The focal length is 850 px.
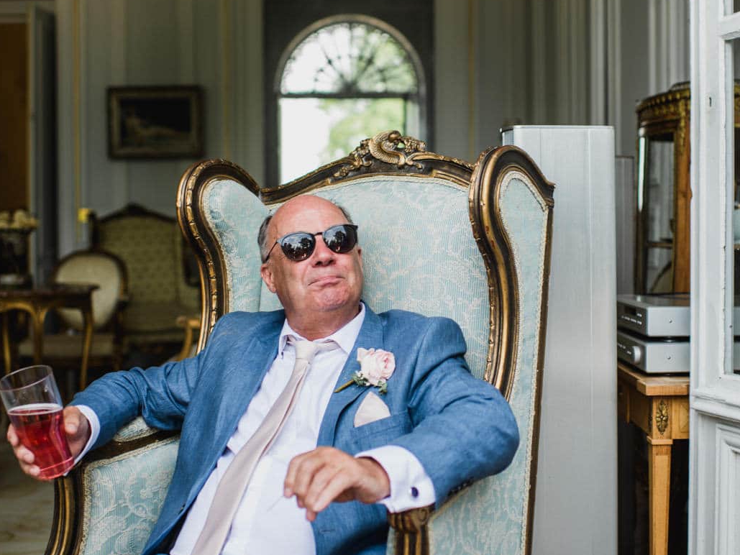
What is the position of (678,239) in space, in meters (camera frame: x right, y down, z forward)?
(0.90, -0.11, 2.43)

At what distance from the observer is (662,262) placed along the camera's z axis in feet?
9.96

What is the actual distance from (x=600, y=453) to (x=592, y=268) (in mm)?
401

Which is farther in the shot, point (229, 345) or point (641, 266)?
point (641, 266)

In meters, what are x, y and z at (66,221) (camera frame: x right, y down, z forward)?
(-2.39, -0.44, 6.84)

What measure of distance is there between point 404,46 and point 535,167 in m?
6.28

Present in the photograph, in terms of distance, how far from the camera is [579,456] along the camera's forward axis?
181cm

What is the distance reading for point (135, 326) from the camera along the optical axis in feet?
18.3

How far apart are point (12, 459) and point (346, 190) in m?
3.08

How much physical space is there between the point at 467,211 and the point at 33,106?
17.5ft

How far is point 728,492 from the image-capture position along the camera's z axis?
1.62 metres

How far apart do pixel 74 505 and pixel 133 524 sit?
0.38 ft

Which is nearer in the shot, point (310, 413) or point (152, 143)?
point (310, 413)

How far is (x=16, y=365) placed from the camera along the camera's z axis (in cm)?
455

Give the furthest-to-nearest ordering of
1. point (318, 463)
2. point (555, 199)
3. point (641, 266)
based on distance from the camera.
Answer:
1. point (641, 266)
2. point (555, 199)
3. point (318, 463)

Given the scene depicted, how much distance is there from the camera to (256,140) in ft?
22.6

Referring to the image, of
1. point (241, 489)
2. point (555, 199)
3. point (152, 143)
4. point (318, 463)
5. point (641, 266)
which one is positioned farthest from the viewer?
point (152, 143)

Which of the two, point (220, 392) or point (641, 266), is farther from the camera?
point (641, 266)

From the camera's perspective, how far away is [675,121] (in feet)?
7.93

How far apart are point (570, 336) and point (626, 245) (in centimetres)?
92

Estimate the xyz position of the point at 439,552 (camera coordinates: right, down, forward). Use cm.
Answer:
(10, 40, 124)

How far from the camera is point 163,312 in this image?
5863 mm

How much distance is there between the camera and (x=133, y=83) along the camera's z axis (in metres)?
6.86
